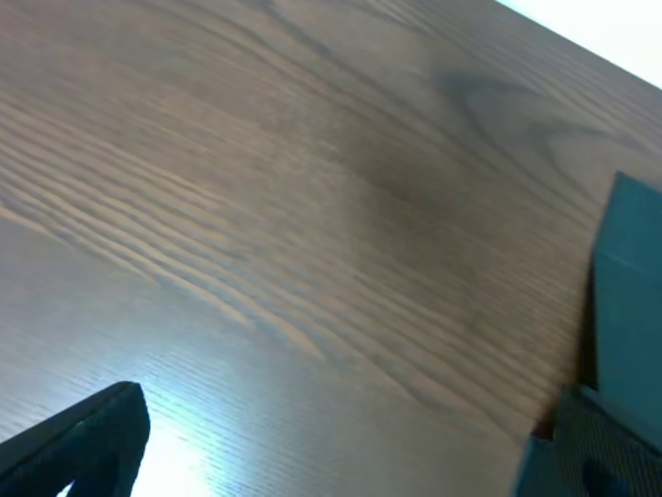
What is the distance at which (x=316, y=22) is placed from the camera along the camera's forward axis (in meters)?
0.380

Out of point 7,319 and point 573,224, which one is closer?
point 7,319

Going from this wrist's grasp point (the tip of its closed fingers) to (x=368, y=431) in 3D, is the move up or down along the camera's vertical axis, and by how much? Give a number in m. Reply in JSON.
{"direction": "down", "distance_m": 0.104}

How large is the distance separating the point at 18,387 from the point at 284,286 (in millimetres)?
195

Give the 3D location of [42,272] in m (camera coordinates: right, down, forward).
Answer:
(-0.207, 0.017, 0.328)

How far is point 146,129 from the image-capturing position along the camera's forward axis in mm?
351

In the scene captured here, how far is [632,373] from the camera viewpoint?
1.028 feet

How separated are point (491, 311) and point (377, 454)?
14.4cm

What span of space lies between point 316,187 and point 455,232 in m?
0.120

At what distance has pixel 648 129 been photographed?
400 mm

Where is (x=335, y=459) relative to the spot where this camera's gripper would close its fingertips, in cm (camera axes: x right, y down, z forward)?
(0.1, 12.2, 23.6)

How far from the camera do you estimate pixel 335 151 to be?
1.197 ft

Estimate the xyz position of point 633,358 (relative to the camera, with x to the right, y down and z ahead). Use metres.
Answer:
(0.225, 0.082, 0.322)

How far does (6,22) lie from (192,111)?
155mm

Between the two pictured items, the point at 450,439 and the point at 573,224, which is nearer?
the point at 450,439

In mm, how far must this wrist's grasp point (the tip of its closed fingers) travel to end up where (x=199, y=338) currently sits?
260

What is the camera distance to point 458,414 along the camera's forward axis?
34.4 cm

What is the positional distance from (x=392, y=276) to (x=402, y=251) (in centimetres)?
2.2

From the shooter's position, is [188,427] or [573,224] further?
[573,224]

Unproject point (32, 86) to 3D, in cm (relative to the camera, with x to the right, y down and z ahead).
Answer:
(-22.6, -12.3, 34.6)

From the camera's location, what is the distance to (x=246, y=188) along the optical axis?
35.2 cm

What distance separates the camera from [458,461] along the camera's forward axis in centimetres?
33.9

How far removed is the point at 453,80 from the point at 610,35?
150mm

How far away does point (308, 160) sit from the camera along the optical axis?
1.184ft

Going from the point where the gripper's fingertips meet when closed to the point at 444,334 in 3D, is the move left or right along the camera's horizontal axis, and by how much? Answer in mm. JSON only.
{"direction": "right", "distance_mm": 88}
